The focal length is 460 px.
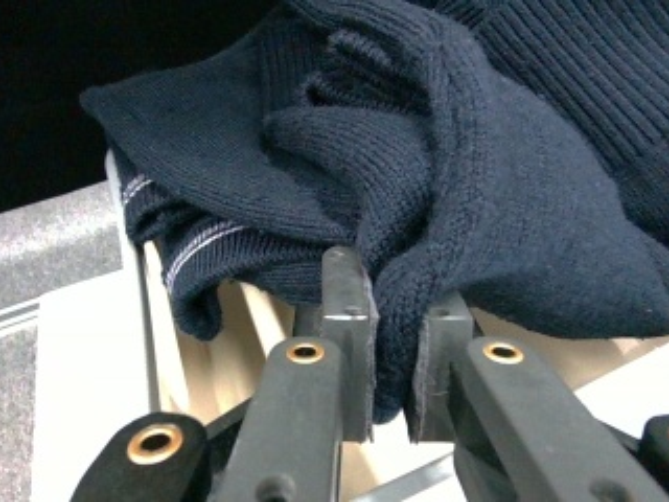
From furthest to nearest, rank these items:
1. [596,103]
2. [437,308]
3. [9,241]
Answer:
[9,241] > [596,103] > [437,308]

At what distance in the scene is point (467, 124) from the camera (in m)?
0.089

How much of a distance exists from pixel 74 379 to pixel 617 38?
0.269m

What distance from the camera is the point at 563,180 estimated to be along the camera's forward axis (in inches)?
4.00

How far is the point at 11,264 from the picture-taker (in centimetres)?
120.7

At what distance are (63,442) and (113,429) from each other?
0.075 feet

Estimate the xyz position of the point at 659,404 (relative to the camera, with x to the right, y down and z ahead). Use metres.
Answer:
(0.138, 0.065, 0.190)

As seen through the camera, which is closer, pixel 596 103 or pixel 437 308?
pixel 437 308

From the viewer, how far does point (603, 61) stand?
14.2cm

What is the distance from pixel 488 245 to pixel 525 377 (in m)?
0.028

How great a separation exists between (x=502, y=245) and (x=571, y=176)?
33 millimetres

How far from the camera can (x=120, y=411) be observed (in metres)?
0.212

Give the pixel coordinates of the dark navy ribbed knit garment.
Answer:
(479, 189)

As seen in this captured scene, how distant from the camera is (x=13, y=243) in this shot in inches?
49.73

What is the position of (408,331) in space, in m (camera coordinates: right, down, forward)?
(0.014, 0.015, 0.083)

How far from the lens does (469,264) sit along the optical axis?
0.277ft

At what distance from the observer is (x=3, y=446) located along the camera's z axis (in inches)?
34.45

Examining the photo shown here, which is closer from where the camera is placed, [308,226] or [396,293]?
[396,293]
